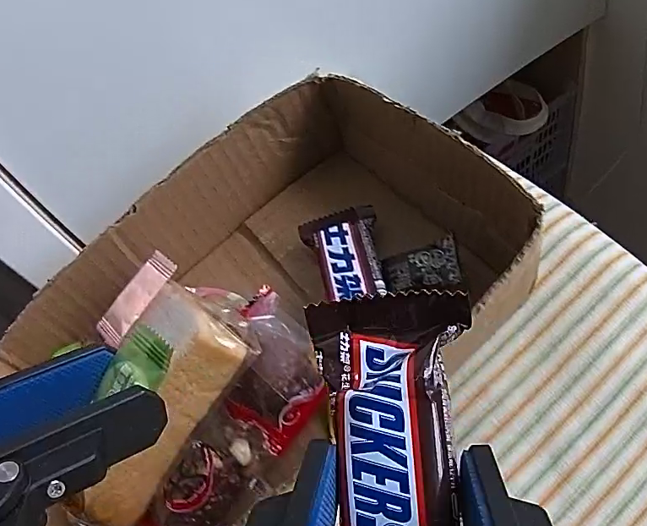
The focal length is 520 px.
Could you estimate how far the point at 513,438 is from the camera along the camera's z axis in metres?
0.212

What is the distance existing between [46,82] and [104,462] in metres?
0.233

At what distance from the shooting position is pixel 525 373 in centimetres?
22.7

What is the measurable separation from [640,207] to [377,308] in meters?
0.718

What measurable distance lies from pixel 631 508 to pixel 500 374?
0.089 m

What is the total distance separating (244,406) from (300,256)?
0.098 meters

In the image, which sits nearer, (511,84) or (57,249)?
(57,249)

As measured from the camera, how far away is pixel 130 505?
200 mm

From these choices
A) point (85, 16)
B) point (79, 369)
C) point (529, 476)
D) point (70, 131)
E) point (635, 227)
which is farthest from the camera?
point (635, 227)

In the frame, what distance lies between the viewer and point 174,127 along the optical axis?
333 mm

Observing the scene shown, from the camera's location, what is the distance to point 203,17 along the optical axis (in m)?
0.296

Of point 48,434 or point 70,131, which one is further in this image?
point 70,131

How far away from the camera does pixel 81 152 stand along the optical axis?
11.77 inches

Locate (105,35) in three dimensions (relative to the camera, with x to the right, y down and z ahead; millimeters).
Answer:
(-129, -133, 264)

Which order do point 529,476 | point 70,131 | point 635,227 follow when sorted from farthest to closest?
1. point 635,227
2. point 70,131
3. point 529,476

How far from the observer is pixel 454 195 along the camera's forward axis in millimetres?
255

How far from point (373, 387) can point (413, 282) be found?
5.14 inches

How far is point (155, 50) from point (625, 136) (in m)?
0.616

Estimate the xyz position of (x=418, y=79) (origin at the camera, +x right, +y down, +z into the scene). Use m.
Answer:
(0.081, -0.167, 0.445)

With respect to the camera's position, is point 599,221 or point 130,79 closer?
point 130,79

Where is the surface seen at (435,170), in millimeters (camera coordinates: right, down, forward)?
(56, -48, 258)

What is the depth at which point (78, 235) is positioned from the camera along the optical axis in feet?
1.092

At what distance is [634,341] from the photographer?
0.216 meters
